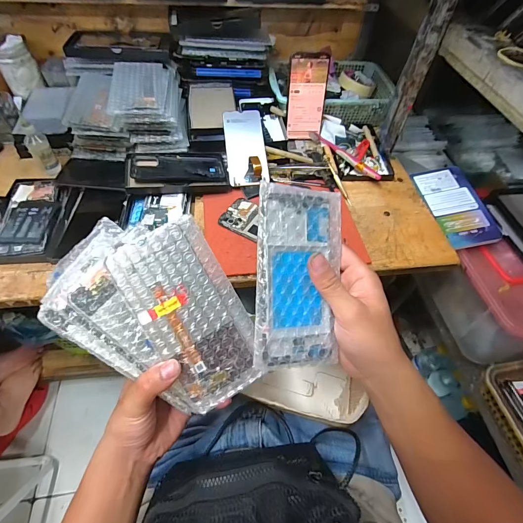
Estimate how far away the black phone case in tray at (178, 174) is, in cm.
58.4
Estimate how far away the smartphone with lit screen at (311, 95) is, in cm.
64.6
